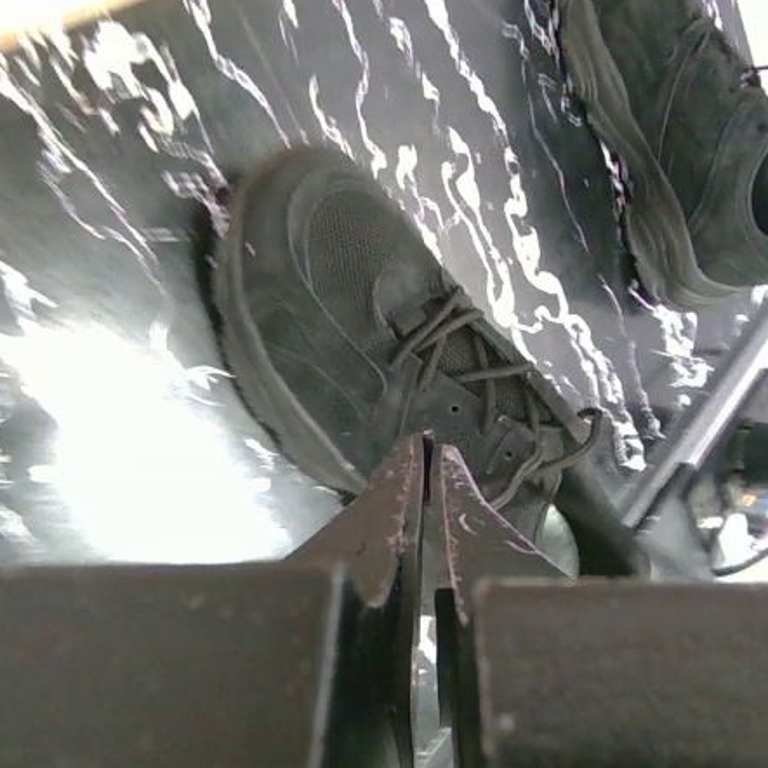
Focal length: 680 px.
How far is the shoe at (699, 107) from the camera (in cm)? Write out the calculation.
Actual span ≈ 10.7 cm
Endpoints: (602, 140), (762, 87)
Span in the image = √((762 − 602)² + (140 − 87)²) = 169 px
Distance from the camera = focal length × actual span / span in the image = 680 × 10.7 / 169 = 43.1 cm
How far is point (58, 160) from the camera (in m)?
0.264
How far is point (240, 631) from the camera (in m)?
0.033
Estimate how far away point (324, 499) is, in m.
0.343
